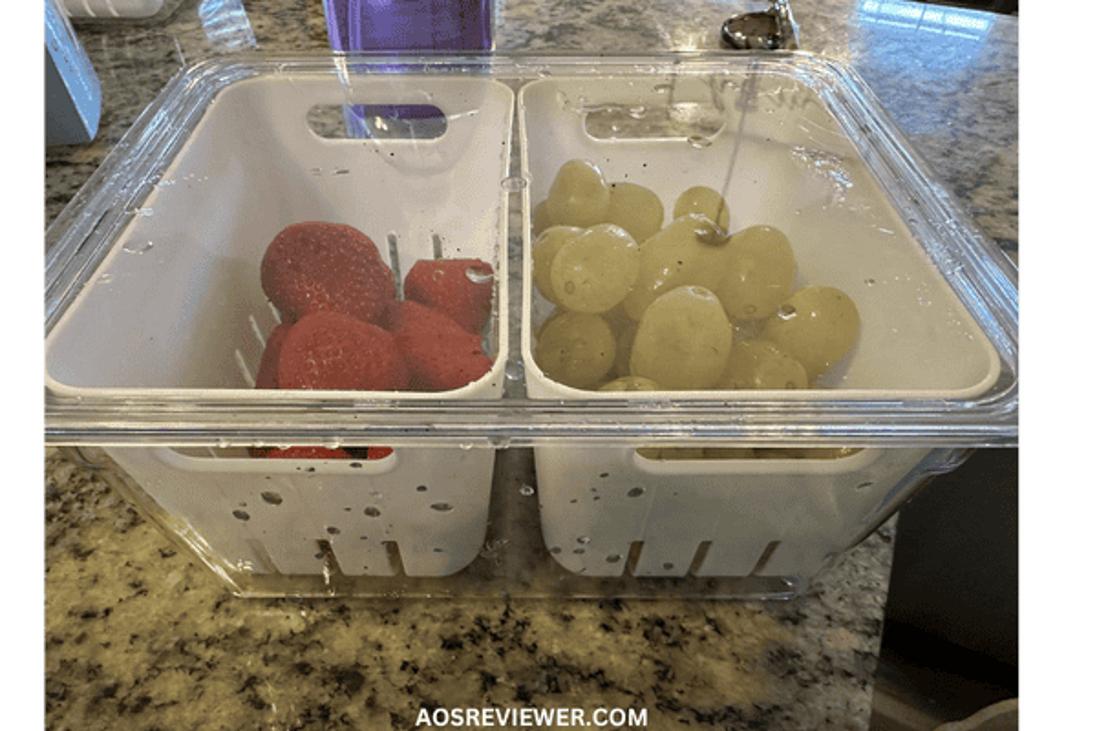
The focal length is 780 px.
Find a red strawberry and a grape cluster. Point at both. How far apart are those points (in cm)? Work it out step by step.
Red strawberry: at (326, 273), depth ~ 21.6 cm
Grape cluster: at (675, 295), depth ~ 18.6 cm
Offset in the image plane ~ 9.2 cm
Depth offset = 21.6 - 18.6 = 3.0 cm
Total distance = sqrt(offset in the image plane**2 + depth offset**2) = sqrt(9.2**2 + 3.0**2) = 9.7 cm
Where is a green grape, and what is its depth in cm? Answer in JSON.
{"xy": [679, 262], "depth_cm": 20.2}
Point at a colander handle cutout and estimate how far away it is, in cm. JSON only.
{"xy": [379, 121], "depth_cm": 24.4}
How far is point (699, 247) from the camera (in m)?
0.20
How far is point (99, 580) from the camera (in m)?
0.19
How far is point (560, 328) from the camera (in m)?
0.20
